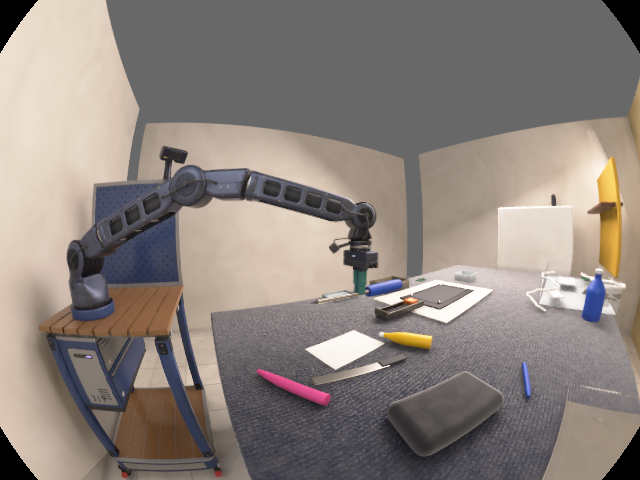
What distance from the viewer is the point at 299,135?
2695mm

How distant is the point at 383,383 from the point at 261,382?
0.308m

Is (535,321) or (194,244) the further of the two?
(194,244)

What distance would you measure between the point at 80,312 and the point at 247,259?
6.683 feet

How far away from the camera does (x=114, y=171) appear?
3.865 ft

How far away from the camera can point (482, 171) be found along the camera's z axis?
7.912 feet

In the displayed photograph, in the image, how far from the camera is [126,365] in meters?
0.585

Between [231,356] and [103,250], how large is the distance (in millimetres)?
544

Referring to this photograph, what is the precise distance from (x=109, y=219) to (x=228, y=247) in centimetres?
190.6

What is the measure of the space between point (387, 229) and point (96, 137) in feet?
12.199

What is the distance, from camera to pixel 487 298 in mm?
960

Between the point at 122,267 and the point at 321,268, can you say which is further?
the point at 321,268

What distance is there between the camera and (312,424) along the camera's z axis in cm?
33.8

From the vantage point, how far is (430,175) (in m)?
3.217

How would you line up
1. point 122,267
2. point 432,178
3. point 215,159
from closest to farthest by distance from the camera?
1. point 122,267
2. point 215,159
3. point 432,178

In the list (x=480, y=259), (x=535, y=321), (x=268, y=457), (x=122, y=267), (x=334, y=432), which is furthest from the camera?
(x=480, y=259)

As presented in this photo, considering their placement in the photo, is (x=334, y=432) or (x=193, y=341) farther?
(x=193, y=341)

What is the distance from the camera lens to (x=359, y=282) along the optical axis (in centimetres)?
65.0

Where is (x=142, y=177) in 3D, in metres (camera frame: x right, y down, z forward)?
(-1.914, -0.674, 1.808)

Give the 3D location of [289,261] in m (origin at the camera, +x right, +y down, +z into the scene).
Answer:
(-0.372, 0.262, 2.697)

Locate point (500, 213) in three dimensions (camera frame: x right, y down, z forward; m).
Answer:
(1.683, -0.247, 1.596)

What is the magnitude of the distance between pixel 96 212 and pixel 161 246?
464 millimetres

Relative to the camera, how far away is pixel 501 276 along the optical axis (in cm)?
136.8
